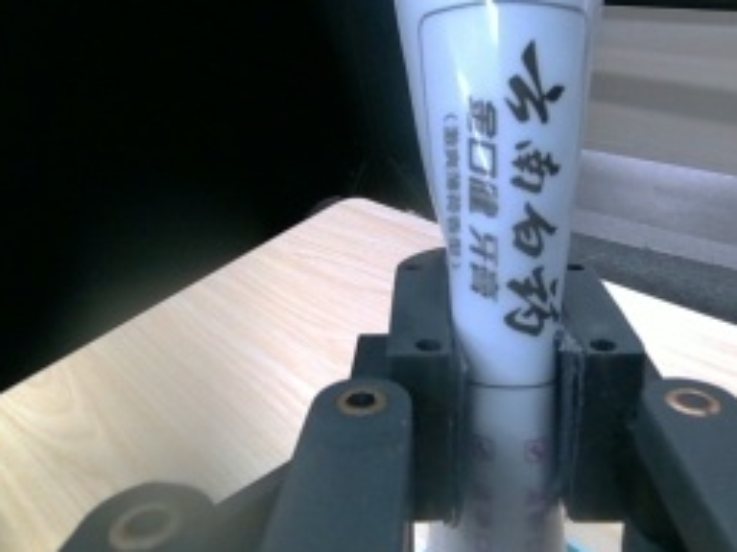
Hey, which is nearer the camera, the point at <404, 231> or the point at <38, 294>? the point at <404, 231>
Say which is more distant from the camera: the point at <56, 191> or the point at <191, 320>. the point at <56, 191>
Looking at this photo, what's the depth of the point at <286, 306>? Roughly is fine. Say it as you would aloud. five hundred fifty-five millimetres
the camera and the point at <663, 242> more than 4000 millimetres apart? no
I want to know how far the point at <588, 516> is from the camera. Roughly is fine. Say it as you would aloud. seventy-nine millimetres
